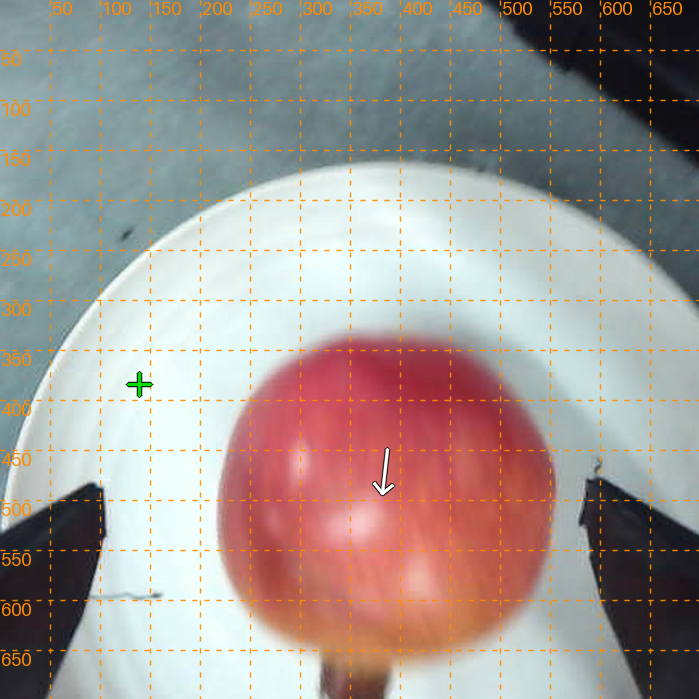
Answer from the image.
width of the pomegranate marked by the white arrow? 77 millimetres
